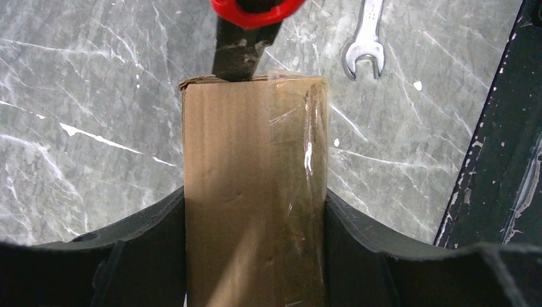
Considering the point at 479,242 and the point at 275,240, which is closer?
the point at 275,240

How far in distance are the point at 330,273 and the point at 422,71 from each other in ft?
0.877

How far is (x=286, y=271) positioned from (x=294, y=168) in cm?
4.3

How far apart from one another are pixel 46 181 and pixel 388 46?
407mm

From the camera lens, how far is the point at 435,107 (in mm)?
293

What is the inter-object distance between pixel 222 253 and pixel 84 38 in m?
0.321

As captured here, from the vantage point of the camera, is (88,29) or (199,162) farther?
(88,29)

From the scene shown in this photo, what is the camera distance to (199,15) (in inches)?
11.94

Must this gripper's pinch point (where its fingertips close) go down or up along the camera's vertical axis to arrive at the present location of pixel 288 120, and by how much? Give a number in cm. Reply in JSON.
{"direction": "up", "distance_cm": 3.2}

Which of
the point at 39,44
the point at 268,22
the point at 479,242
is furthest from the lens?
the point at 39,44

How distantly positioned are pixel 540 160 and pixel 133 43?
0.454 m

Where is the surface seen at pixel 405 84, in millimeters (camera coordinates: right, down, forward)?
(145, -76, 295)

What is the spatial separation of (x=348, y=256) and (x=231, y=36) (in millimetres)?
79

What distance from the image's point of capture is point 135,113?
0.305 m

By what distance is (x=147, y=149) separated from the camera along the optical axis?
0.997 feet

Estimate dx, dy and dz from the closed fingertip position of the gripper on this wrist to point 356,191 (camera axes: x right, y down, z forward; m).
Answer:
(0.098, 0.021, 0.146)

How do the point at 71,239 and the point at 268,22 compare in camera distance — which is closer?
the point at 268,22

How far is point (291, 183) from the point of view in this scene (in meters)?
0.114

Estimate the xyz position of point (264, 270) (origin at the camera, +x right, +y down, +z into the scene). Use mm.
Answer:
(-2, 48, 115)

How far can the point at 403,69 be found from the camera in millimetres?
295

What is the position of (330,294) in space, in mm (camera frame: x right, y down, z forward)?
(24, 57, 112)

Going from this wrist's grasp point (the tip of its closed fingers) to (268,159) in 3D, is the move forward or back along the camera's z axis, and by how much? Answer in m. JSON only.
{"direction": "back", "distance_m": 0.037}

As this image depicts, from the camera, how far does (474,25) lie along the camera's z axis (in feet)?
0.961

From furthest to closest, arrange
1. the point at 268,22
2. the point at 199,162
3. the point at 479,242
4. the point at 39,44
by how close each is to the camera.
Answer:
1. the point at 39,44
2. the point at 479,242
3. the point at 199,162
4. the point at 268,22

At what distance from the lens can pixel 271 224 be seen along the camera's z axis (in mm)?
114

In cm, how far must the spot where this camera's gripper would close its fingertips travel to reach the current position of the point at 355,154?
17.7

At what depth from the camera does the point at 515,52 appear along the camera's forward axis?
11.42 inches
